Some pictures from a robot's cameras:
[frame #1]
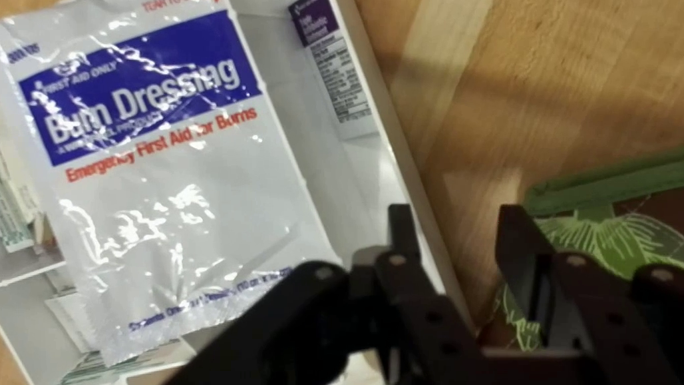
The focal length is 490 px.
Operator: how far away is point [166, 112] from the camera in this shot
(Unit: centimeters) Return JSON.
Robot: {"value_cm": 19.3}
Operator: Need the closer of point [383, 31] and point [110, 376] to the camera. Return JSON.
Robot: {"value": "point [383, 31]"}
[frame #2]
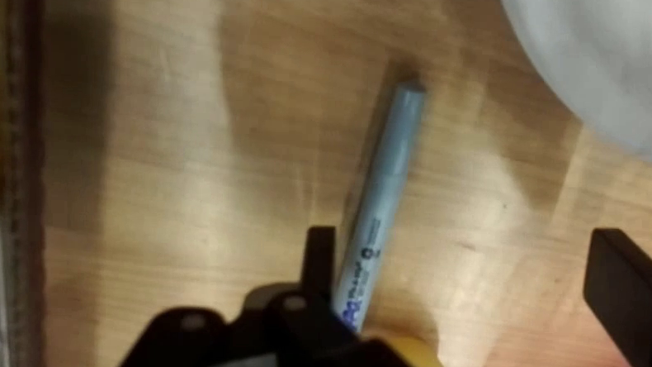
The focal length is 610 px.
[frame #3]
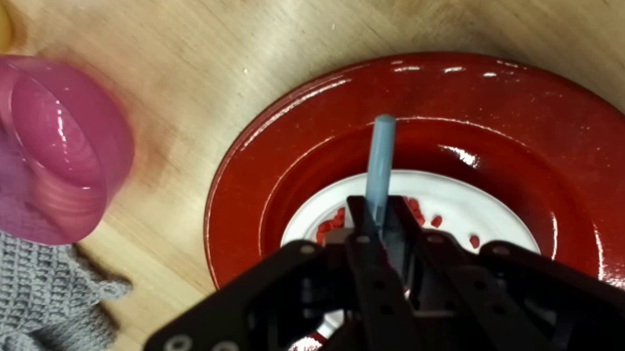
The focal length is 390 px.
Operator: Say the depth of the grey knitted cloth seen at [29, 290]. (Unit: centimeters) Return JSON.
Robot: {"value_cm": 30.6}
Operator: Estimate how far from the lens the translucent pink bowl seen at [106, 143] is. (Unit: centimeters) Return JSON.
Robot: {"value_cm": 21.3}
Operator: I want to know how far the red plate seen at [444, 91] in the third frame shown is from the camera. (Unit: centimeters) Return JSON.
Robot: {"value_cm": 17.7}
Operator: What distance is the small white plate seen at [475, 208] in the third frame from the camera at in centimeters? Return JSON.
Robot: {"value_cm": 20.2}
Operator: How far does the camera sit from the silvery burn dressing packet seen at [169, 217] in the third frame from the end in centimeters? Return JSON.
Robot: {"value_cm": 19.9}
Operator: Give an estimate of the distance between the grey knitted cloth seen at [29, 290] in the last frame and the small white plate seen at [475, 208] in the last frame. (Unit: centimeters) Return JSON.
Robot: {"value_cm": 33.8}
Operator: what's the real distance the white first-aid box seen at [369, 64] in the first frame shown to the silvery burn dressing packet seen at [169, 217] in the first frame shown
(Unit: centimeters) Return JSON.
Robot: {"value_cm": 10.1}
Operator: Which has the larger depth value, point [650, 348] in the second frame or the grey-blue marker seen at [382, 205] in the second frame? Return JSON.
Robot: {"value": "grey-blue marker seen at [382, 205] in the second frame"}
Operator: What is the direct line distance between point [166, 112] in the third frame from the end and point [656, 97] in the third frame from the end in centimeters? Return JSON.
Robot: {"value_cm": 19.2}
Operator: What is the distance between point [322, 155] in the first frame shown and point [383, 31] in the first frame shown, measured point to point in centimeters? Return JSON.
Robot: {"value_cm": 5.9}
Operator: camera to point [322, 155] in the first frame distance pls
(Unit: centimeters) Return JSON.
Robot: {"value_cm": 20.9}
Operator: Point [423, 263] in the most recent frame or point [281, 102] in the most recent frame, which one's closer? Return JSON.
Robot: {"value": "point [423, 263] in the most recent frame"}
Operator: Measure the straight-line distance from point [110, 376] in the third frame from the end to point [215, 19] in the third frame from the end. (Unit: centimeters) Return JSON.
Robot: {"value_cm": 18.5}
